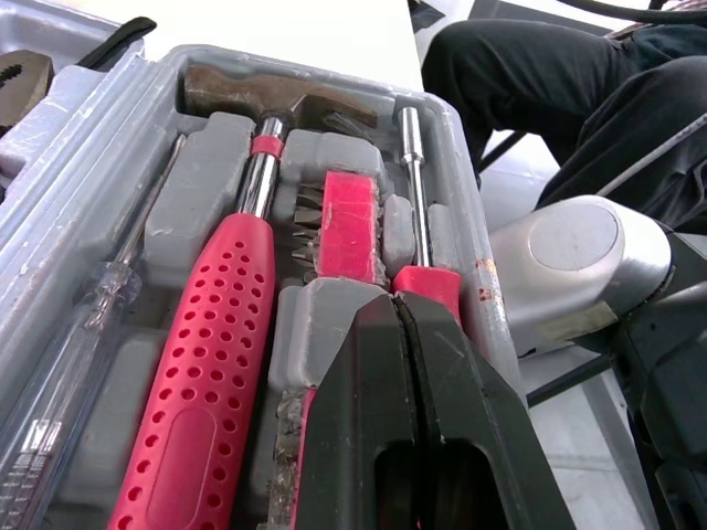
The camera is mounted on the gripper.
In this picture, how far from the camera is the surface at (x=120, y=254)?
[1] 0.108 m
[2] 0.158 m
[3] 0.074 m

1

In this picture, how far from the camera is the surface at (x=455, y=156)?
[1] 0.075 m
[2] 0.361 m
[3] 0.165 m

3

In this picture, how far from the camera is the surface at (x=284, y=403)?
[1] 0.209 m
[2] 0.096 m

2

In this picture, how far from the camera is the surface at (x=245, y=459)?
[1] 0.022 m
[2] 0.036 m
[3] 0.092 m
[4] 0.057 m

3

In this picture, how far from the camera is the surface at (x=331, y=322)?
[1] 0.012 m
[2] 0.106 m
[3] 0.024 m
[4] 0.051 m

2

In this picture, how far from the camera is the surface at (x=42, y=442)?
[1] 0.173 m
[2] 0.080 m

2

